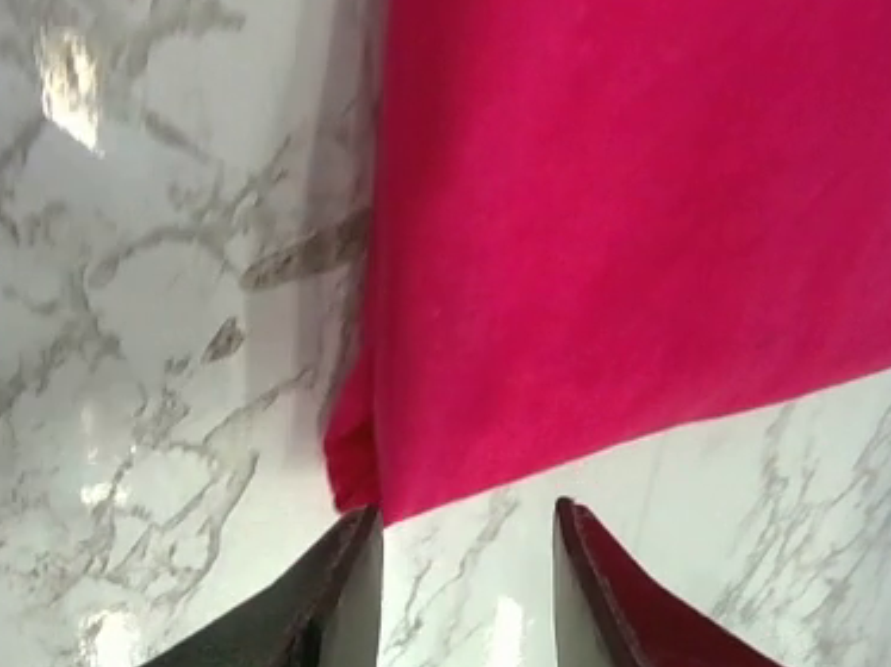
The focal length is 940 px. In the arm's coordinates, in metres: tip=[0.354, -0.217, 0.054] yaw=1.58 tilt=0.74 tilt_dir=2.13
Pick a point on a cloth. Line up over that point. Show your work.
Cloth: at (711, 84)
Spot straight below the gripper: (326, 420)
Offset right in the image ≈ 0.085 m
Offset up in the image ≈ 0.054 m
Image right, in the arm's axes = (cos(yaw), sin(yaw)) = (cos(1.58), sin(1.58)) = (-0.009, 1.000)
Image up, in the arm's axes = (-sin(yaw), cos(yaw)) = (-1.000, -0.009)
Move = offset right · image right + offset up · image up = 0.085 · (-0.009, 1.000) + 0.054 · (-1.000, -0.009) = (-0.055, 0.085) m
New position = tip + move = (0.354, -0.217) + (-0.055, 0.085) = (0.299, -0.132) m
Length of the move = √((-0.055)² + 0.085²) = 0.101 m
Lined up before the move (within 0.02 m)? 0.101 ≥ 0.02, so no
